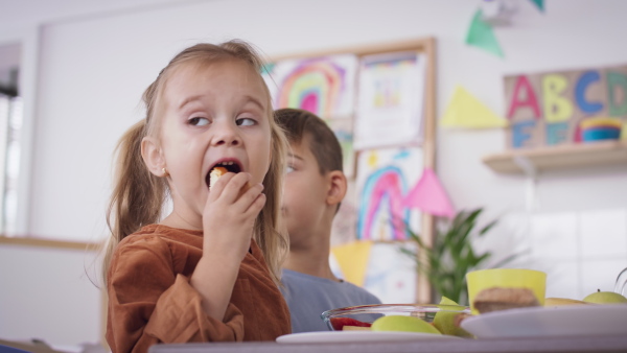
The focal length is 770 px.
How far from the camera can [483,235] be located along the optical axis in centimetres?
321

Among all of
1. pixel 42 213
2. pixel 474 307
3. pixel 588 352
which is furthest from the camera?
pixel 42 213

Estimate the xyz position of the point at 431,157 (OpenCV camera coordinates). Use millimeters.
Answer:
(502, -83, 3297)

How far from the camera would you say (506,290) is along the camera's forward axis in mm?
667

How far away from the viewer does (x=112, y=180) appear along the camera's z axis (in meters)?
1.18

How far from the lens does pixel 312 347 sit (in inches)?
22.0

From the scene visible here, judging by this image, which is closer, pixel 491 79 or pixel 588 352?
pixel 588 352

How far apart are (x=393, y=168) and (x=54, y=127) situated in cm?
203

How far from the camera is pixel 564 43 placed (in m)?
3.28

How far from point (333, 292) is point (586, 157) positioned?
180 centimetres

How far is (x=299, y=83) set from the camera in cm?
364

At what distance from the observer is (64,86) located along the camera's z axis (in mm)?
4316

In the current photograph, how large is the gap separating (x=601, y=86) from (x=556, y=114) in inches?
8.2

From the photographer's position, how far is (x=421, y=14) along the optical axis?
3.53 meters

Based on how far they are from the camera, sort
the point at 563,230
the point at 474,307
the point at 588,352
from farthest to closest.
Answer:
the point at 563,230 → the point at 474,307 → the point at 588,352

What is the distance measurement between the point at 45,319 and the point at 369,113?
1663 millimetres

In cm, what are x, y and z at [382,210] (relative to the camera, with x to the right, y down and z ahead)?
(30, 15, 330)

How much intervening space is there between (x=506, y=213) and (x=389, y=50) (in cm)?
92

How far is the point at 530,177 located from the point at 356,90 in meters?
0.88

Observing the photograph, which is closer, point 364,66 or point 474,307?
point 474,307

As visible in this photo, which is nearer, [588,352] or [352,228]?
[588,352]

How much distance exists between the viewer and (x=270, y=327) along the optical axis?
949mm

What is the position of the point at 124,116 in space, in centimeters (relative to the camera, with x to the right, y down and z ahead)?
(-101, -32, 412)
